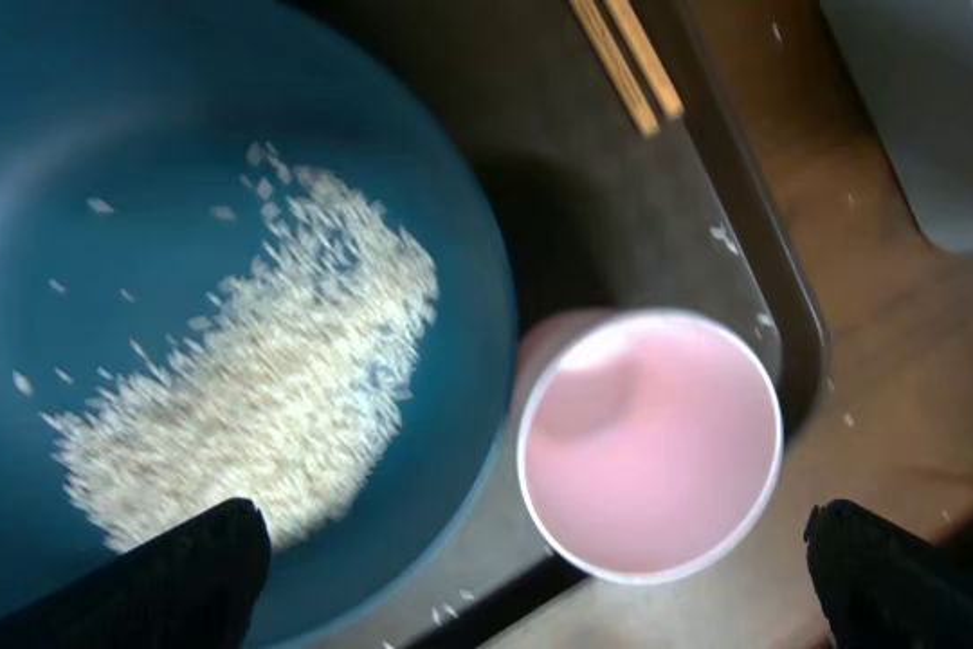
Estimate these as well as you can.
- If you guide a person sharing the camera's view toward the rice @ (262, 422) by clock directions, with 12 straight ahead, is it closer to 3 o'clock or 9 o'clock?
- 9 o'clock
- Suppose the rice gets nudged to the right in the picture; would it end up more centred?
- yes
